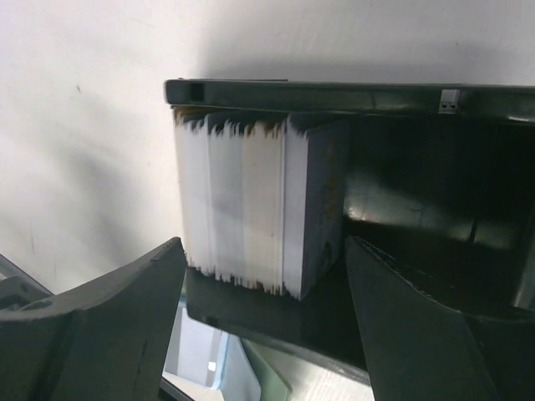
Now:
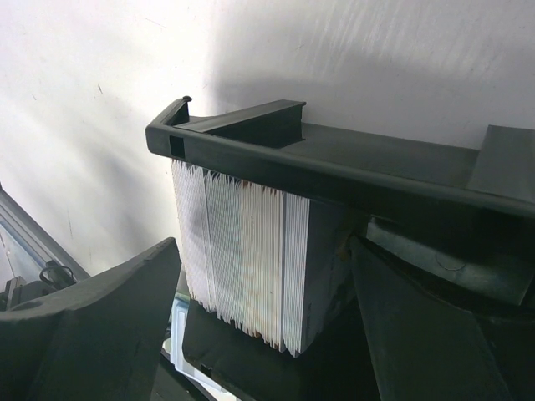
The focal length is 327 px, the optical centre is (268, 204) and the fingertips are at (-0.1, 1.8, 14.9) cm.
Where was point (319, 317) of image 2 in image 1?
[313, 267]
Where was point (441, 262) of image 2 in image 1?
[408, 205]
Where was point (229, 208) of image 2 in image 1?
[231, 164]
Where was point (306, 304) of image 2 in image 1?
[305, 245]
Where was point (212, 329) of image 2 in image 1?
[213, 289]
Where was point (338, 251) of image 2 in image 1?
[326, 208]
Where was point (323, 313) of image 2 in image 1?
[316, 265]
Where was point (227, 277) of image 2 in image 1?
[228, 232]
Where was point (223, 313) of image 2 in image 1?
[222, 272]
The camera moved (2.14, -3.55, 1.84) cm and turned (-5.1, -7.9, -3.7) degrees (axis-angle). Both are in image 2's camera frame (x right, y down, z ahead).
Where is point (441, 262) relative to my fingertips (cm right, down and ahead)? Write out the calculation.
In image 1: (408, 205)
Lens distortion: small
Corrected for the turn = (408, 205) rotated by (5.1, 7.9, 3.7) degrees = (466, 186)
Disparity in y = 186 − 262 = -76 px
Pixels from centre = 186 − 204 = -18 px
Depth = (focal length × move down − pixels from centre × move ahead) ÷ disparity = (327 × (-3.55) − (-18) × 1.84) ÷ (-76) = (-1160.85 − (-33.12)) ÷ (-76) = -1127.73 ÷ (-76) = 14.8 cm
Right of the camera = (x − centre x) × depth ÷ focal length = (441 − 268) × 14.8 ÷ 327 = 7.8 cm
Down from the camera = (y − centre y) × depth ÷ focal length = (262 − 204) × 14.8 ÷ 327 = 2.6 cm
Offset = (right, down, depth) − fingertips = (7.8, 2.6, 14.8) − (-0.1, 1.8, 14.9) = (7.9, 0.8, -0.1) cm
Is that point where the fingertips would close? no
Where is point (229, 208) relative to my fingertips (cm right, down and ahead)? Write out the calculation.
In image 1: (231, 164)
Lens distortion: small
Corrected for the turn = (231, 164) rotated by (5.1, 7.9, 3.7) degrees = (280, 133)
Disparity in y = 133 − 208 = -75 px
Pixels from centre = 133 − 204 = -71 px
Depth = (focal length × move down − pixels from centre × move ahead) ÷ disparity = (327 × (-3.55) − (-71) × 1.84) ÷ (-75) = (-1160.85 − (-130.64)) ÷ (-75) = -1030.21 ÷ (-75) = 13.7 cm
Right of the camera = (x − centre x) × depth ÷ focal length = (229 − 268) × 13.7 ÷ 327 = -1.6 cm
Down from the camera = (y − centre y) × depth ÷ focal length = (208 − 204) × 13.7 ÷ 327 = 0.2 cm
Offset = (right, down, depth) − fingertips = (-1.6, 0.2, 13.7) − (-0.1, 1.8, 14.9) = (-1.5, -1.6, -1.2) cm
Is that point where the fingertips would close? no
